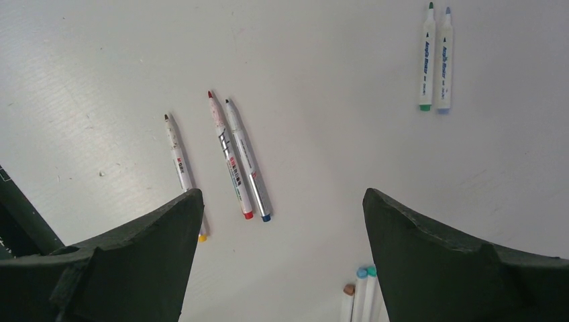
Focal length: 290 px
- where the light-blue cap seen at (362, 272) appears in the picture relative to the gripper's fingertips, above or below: Below
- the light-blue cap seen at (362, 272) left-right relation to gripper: Right
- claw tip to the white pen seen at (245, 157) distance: 14.8 cm
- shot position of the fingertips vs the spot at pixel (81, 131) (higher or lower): Lower
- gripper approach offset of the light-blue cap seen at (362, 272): 3.0 cm
